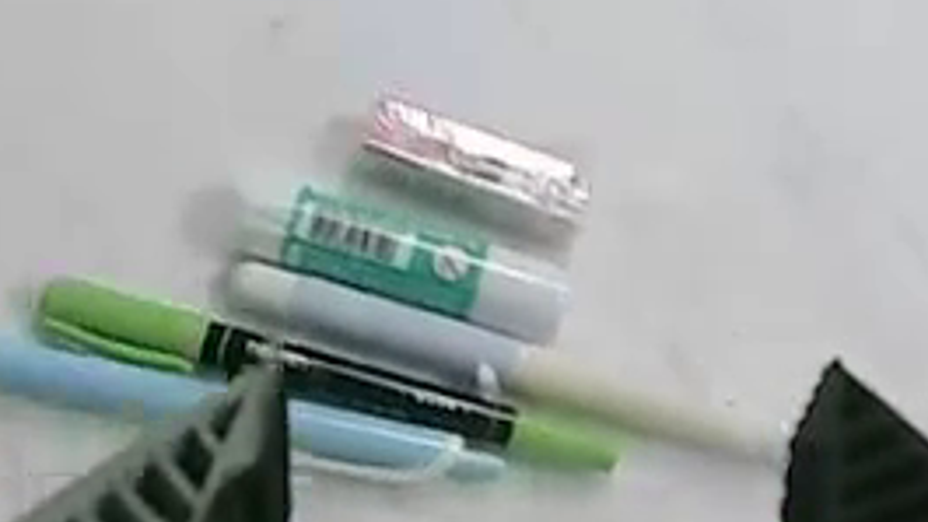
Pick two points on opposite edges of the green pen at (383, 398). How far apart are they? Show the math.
Physical span ≈ 14.4 cm
Endpoints: (39, 302), (616, 463)
Span in pixels = √((616 − 39)² + (463 − 302)²) = 599 px
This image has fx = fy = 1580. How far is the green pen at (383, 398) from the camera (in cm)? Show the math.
Distance = focal length × physical span ÷ span in pixels = 1580 × 14.4 ÷ 599 = 38.0 cm
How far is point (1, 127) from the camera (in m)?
0.408
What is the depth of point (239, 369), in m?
0.378
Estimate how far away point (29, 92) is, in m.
0.414
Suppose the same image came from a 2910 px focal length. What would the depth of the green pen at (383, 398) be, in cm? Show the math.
Distance = focal length × physical span ÷ span in pixels = 2910 × 14.4 ÷ 599 = 70.0 cm
